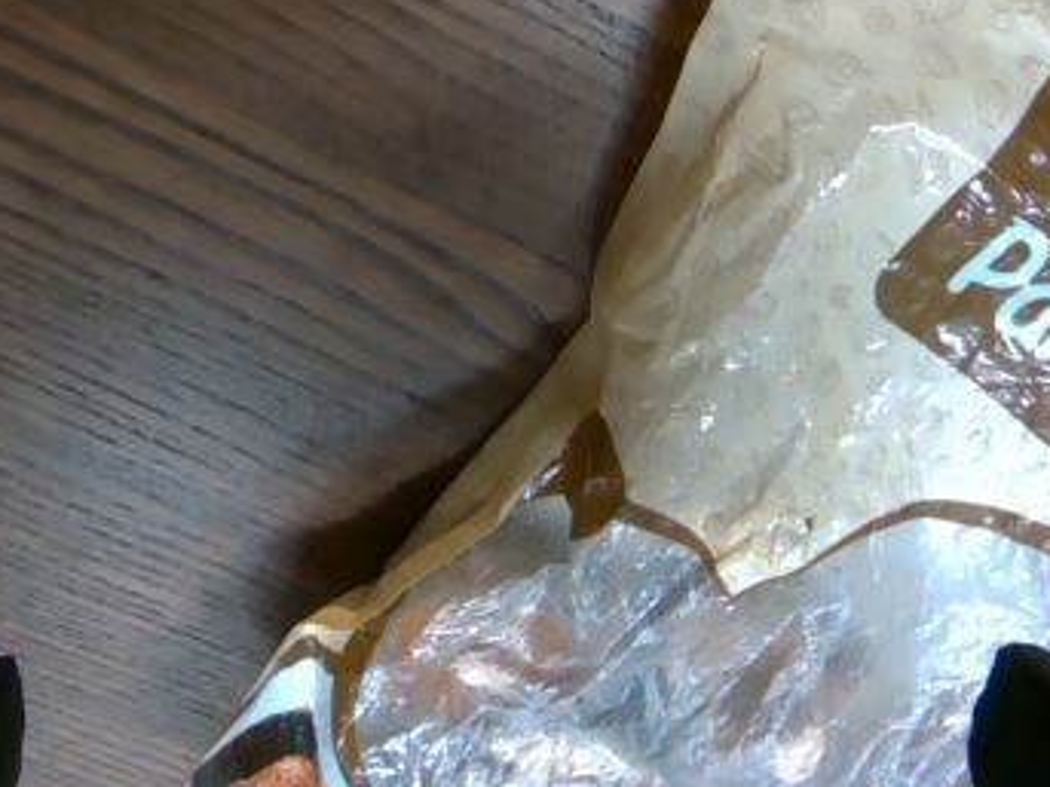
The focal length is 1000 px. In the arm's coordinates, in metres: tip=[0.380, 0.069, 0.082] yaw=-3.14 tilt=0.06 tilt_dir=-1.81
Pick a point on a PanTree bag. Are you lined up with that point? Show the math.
PanTree bag: at (996, 387)
Where the gripper would land: (466, 337)
Error right in the picture ≈ 0.079 m
Error up in the picture ≈ 0.006 m, after correcting for the viewing angle (in raw pixels, the point is below the landing spot)
Picture right, in the arm's axes = (cos(yaw), sin(yaw)) = (cos(-3.14), sin(-3.14)) = (-1.000, -0.002)
Picture up, in the arm's axes = (-sin(yaw), cos(yaw)) = (0.002, -1.000)
Move = error right * picture right + error up * picture up = 0.079 * (-1.000, -0.002) + 0.006 * (0.002, -1.000) = (-0.079, -0.006) m
New position = tip + move = (0.380, 0.069) + (-0.079, -0.006) = (0.301, 0.063) m
Distance to move = sqrt((-0.079)^2 + (-0.006)^2) = 0.079 m
Lined up (within 0.02 m)? 0.079 >= 0.02, so no
